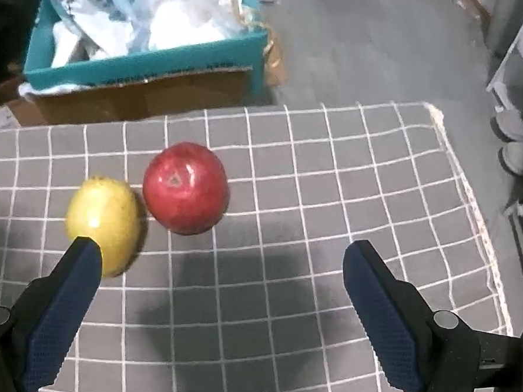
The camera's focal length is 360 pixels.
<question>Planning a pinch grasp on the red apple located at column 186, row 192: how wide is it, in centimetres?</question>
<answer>~6.7 centimetres</answer>
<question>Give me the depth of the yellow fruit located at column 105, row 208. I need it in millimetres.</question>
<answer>~262 millimetres</answer>
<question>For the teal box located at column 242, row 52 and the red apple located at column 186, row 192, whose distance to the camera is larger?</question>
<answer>the teal box</answer>
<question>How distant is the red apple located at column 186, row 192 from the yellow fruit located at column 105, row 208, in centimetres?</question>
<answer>~6.3 centimetres</answer>
